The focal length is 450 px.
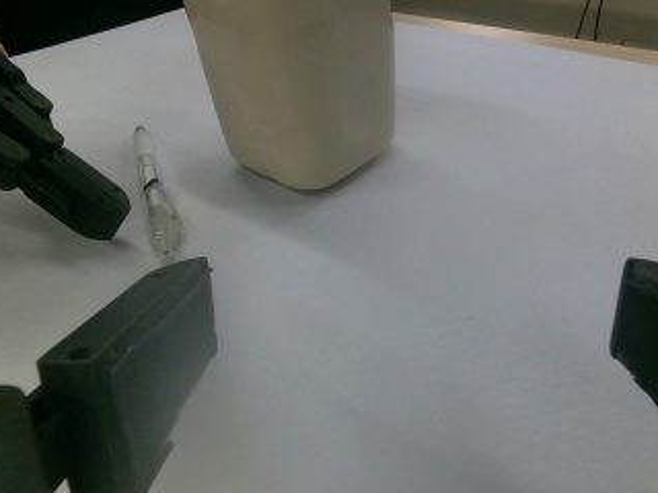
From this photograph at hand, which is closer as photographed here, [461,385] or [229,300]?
[461,385]

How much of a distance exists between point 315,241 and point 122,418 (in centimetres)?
15.4

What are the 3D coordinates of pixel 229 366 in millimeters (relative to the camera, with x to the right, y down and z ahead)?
(-36, 44, 167)

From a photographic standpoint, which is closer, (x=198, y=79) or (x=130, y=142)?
(x=130, y=142)

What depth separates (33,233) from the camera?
0.804 feet

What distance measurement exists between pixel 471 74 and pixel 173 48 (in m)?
0.303

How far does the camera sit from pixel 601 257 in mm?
183

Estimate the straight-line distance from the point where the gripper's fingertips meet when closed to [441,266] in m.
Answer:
0.086

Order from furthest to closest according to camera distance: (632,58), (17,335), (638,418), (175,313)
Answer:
(632,58) > (17,335) > (638,418) > (175,313)

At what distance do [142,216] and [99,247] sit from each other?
0.026 metres

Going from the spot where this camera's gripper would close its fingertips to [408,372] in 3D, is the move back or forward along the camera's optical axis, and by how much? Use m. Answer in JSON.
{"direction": "forward", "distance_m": 0.043}

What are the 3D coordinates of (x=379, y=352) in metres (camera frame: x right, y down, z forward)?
(0.019, 0.039, 0.162)

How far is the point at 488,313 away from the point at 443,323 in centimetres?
1.8

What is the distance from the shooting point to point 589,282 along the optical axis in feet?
0.571

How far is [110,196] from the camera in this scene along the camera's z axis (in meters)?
0.210

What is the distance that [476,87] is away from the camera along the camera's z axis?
32.5 cm

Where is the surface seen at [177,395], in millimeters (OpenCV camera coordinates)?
(-26, 26, 79)

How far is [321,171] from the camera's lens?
228mm

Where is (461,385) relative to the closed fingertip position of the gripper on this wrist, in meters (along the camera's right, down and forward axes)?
(0.025, 0.041, 0.037)

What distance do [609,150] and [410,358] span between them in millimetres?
186

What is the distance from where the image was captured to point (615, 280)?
173mm

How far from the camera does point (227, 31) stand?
19.8cm

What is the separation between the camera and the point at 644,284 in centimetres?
7.8

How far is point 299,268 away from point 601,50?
40.8 centimetres

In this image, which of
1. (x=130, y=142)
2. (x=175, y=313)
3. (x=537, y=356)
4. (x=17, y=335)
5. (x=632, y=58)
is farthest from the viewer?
(x=632, y=58)

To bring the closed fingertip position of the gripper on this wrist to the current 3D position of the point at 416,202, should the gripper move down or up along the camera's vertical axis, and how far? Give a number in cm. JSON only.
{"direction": "up", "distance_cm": 2.9}

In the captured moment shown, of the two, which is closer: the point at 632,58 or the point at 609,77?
the point at 609,77
